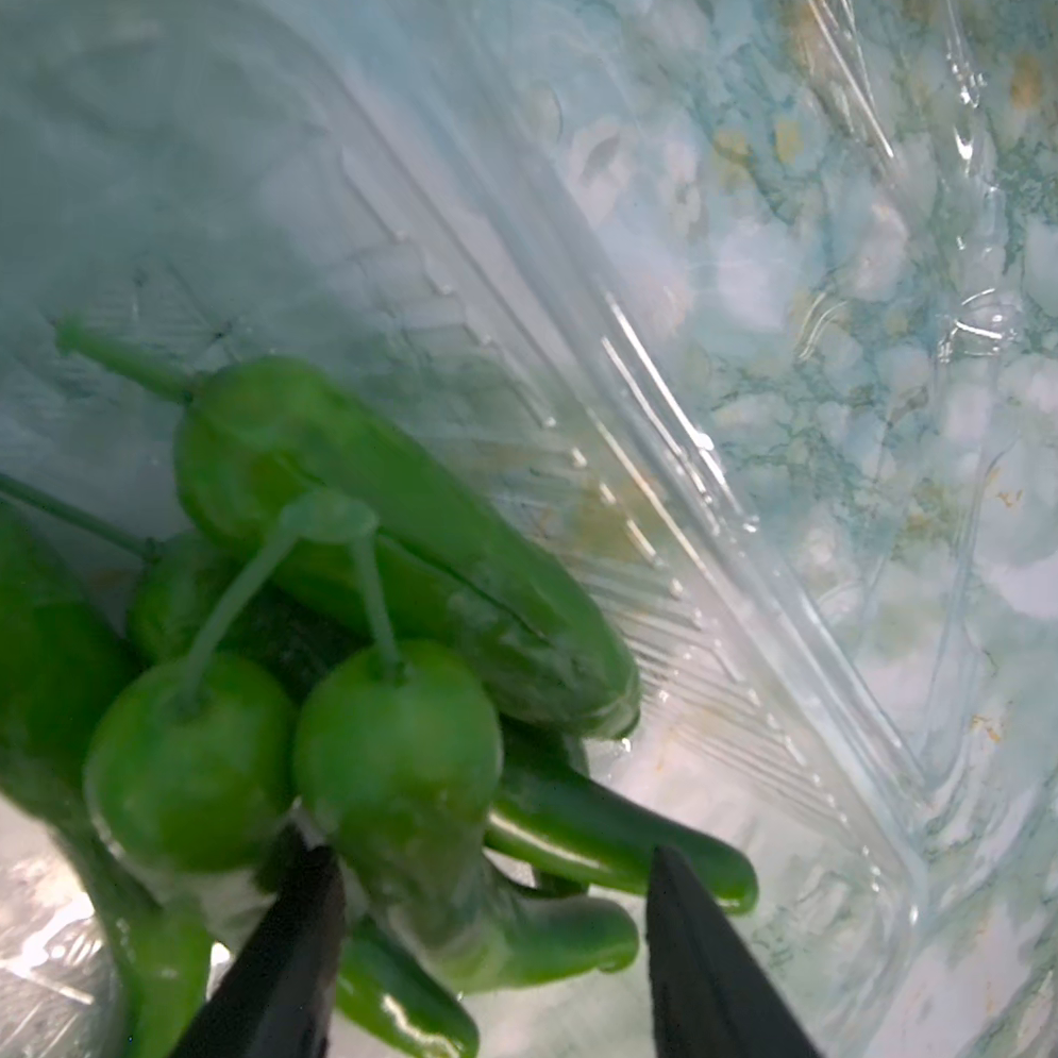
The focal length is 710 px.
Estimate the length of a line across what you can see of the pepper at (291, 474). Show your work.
Actual size ≈ 9.5 cm
Edges: (103, 337), (634, 725)
Size in the image = √((634 − 103)² + (725 − 337)²) = 658 px
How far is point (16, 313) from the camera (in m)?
0.093
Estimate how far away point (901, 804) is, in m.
0.225
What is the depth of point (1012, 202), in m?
0.197
